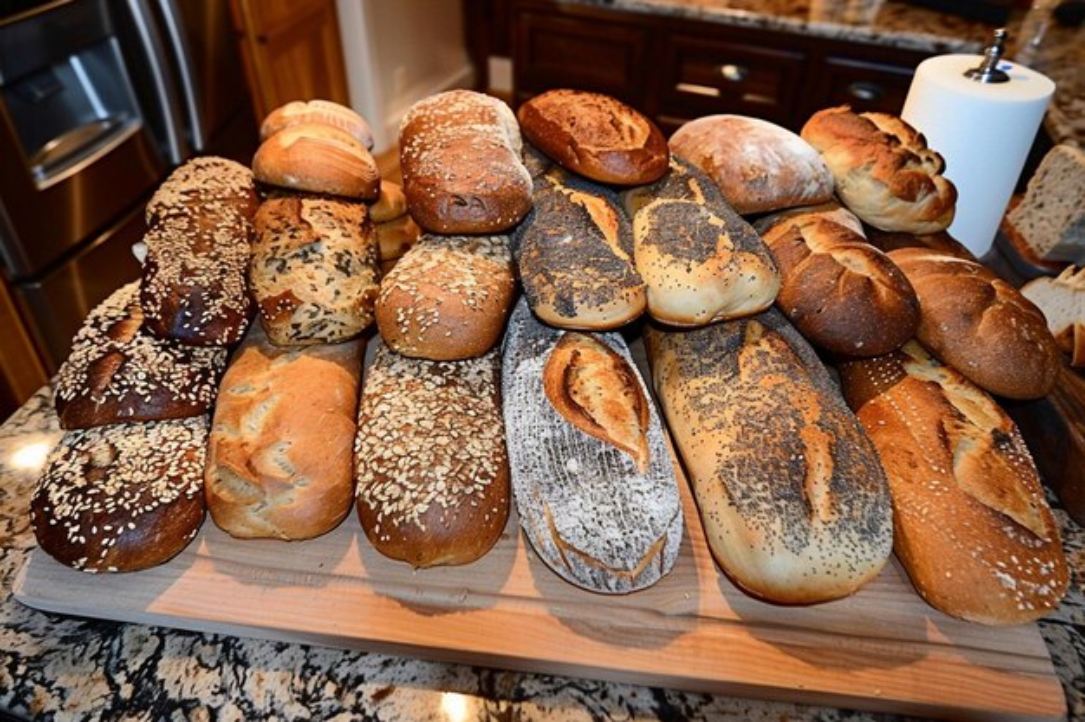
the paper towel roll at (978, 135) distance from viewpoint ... 116.0 centimeters.
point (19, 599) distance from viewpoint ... 86.5 centimeters.
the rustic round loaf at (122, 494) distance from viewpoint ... 87.4 centimeters.
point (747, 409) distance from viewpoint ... 92.1 centimeters.
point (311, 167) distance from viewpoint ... 104.6 centimeters.
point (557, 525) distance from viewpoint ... 86.0 centimeters.
